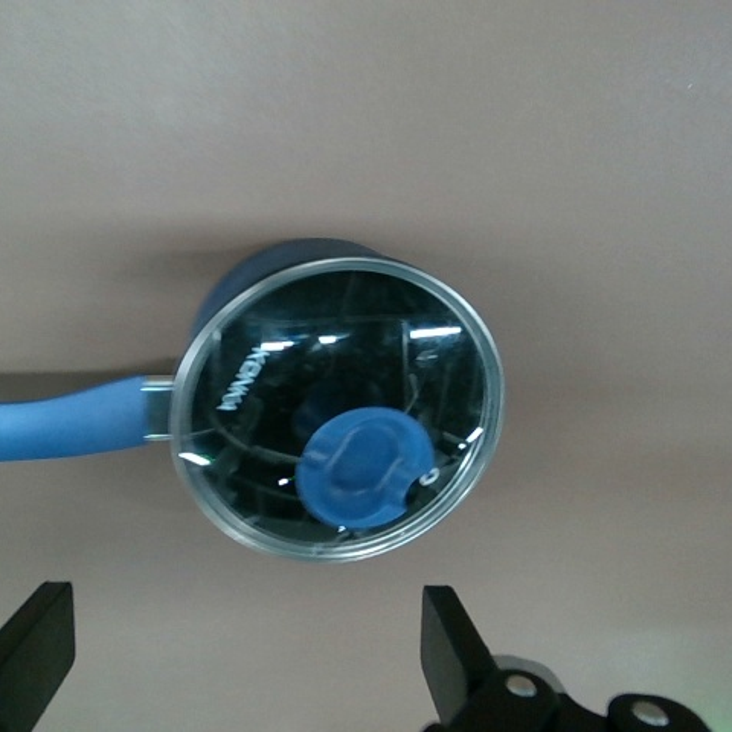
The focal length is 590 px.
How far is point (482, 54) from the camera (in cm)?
32.8
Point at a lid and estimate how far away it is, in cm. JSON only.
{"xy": [334, 339], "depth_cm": 28.4}
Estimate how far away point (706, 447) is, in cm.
44.8
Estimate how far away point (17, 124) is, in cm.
31.0
